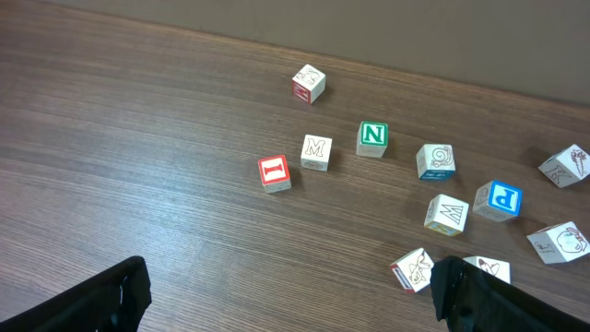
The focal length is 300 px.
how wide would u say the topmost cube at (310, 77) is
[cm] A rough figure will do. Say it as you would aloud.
Four centimetres.

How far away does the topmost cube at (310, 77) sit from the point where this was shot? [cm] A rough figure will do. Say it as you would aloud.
Thirty-seven centimetres.

